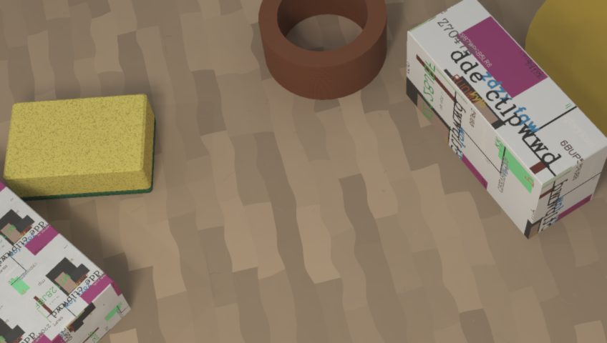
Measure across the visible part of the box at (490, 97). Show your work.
True size ≈ 18.6 cm
Edge pixels: (426, 21), (581, 205)
Apparent size = sqrt((581 - 426)^2 + (205 - 21)^2) = 241 px
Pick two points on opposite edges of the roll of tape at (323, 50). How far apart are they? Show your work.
True size ≈ 10.4 cm
Edge pixels: (263, 50), (386, 50)
Apparent size = 386 - 263 = 123 px
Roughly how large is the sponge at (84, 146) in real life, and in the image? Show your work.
True size ≈ 11.8 cm
Edge pixels: (6, 152), (155, 142)
Apparent size = sqrt((155 - 6)^2 + (152 - 142)^2) = 149 px
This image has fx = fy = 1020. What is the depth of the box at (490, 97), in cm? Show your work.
Depth = focal length * true size / apparent size = 1020 * 18.6 / 241 = 78.7 cm
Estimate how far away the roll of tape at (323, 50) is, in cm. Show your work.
Depth = focal length * true size / apparent size = 1020 * 10.4 / 123 = 86.2 cm
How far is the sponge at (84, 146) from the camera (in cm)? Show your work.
Depth = focal length * true size / apparent size = 1020 * 11.8 / 149 = 80.8 cm
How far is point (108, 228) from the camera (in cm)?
81.8
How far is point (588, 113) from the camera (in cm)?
82.6
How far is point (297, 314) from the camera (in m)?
0.769
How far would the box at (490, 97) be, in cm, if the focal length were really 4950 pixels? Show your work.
Depth = focal length * true size / apparent size = 4950 * 18.6 / 241 = 382.0 cm
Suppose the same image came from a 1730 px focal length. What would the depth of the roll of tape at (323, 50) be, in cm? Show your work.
Depth = focal length * true size / apparent size = 1730 * 10.4 / 123 = 146.3 cm
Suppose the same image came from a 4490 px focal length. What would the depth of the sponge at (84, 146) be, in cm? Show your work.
Depth = focal length * true size / apparent size = 4490 * 11.8 / 149 = 355.6 cm
